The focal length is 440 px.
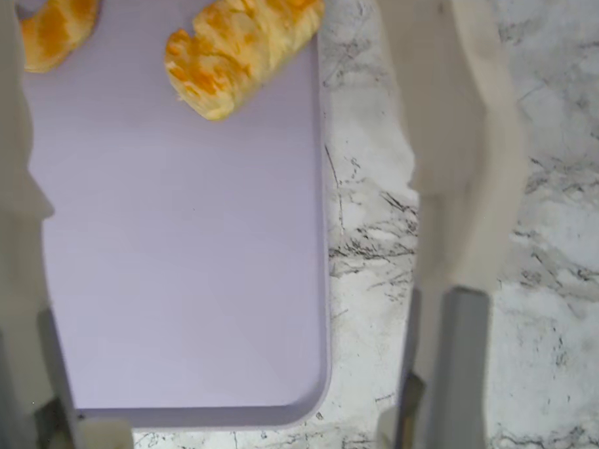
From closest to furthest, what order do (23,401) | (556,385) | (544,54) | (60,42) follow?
(23,401), (60,42), (556,385), (544,54)

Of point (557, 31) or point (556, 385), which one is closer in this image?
point (556, 385)

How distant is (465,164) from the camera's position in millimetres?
71

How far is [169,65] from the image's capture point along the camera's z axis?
262 millimetres

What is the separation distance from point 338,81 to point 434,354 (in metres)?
0.28

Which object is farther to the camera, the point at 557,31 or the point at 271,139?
the point at 557,31

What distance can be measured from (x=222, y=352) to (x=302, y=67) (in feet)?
0.64

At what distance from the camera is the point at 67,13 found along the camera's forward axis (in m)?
0.27

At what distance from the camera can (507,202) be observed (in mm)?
67

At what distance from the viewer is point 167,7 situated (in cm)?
30.4

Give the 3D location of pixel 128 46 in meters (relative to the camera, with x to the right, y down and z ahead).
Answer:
(-0.125, -0.121, 0.298)

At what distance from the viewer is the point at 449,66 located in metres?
0.07

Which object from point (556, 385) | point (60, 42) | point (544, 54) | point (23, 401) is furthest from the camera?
point (544, 54)

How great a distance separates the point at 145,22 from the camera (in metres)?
0.30

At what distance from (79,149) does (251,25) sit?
14.2cm

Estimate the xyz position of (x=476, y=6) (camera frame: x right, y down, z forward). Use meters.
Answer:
(0.026, -0.030, 0.066)

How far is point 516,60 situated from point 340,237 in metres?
0.18

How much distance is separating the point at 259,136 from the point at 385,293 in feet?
0.44

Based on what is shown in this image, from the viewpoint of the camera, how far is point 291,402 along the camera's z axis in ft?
0.97

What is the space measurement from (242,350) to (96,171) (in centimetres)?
15.0

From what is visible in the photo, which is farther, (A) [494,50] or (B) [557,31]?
(B) [557,31]

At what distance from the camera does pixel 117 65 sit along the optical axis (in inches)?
11.62

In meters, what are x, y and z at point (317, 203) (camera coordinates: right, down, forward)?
(0.010, -0.014, 0.306)
